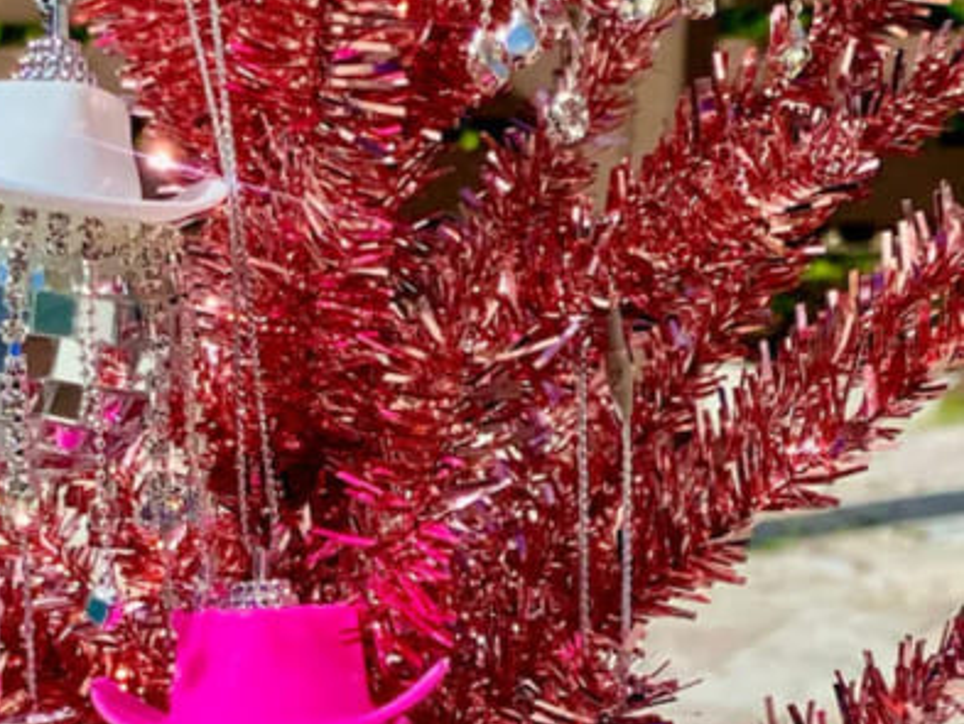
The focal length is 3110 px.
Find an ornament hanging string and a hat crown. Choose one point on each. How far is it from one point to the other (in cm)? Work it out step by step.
Ornament hanging string: at (234, 207), depth ≈ 65.7 cm
Hat crown: at (268, 673), depth ≈ 64.4 cm
Offset across the image ≈ 9.9 cm
Depth offset = 65.7 - 64.4 = 1.3 cm
Distance = √(offset across the image² + depth offset²) = √(9.9² + 1.3²) = 10.0 cm
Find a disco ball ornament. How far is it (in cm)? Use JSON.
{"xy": [20, 303], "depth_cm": 61.8}
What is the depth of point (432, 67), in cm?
70.3
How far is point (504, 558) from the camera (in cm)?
73.7
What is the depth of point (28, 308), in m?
0.618
